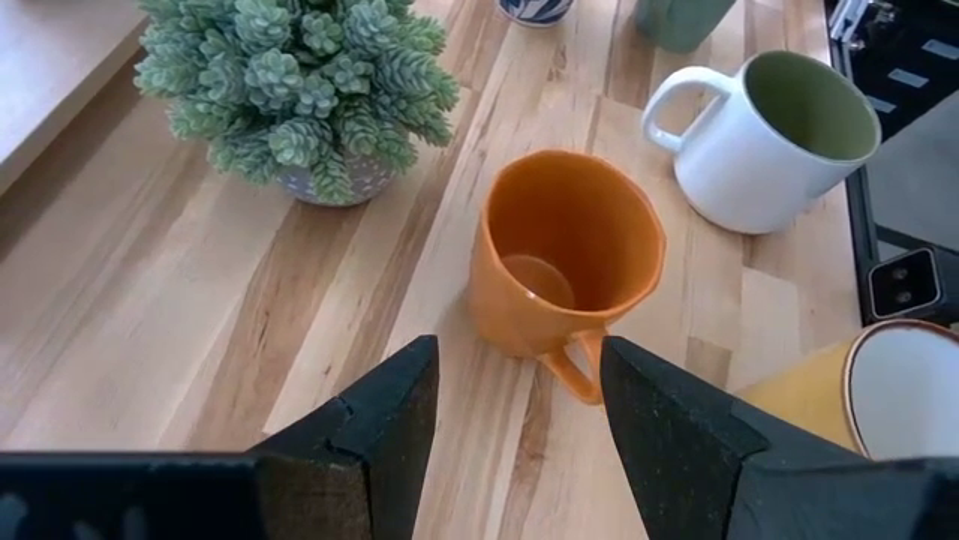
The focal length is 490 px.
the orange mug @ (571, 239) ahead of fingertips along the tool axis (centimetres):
18.2
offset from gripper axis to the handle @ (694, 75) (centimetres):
right by 12.6; up by 6.9
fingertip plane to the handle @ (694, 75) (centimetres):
24.2
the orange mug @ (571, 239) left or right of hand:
right
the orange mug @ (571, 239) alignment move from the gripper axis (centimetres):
right by 4.2; down by 2.4
